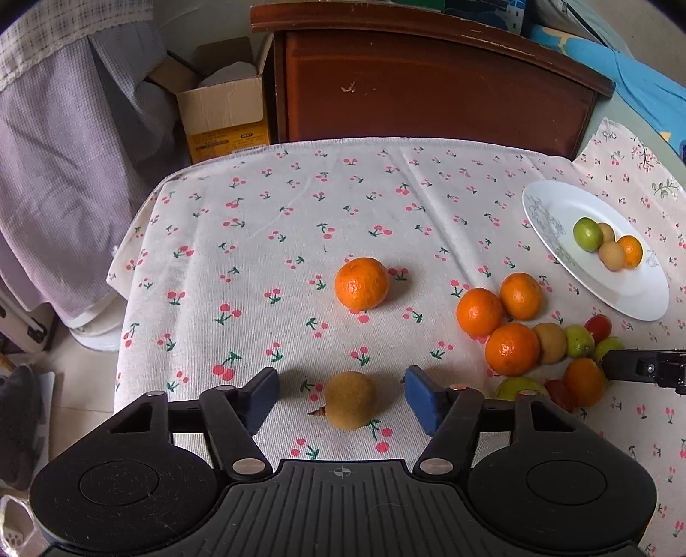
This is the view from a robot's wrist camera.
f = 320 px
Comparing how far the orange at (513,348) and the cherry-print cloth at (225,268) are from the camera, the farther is the cherry-print cloth.
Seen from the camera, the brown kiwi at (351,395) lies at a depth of 14 cm.
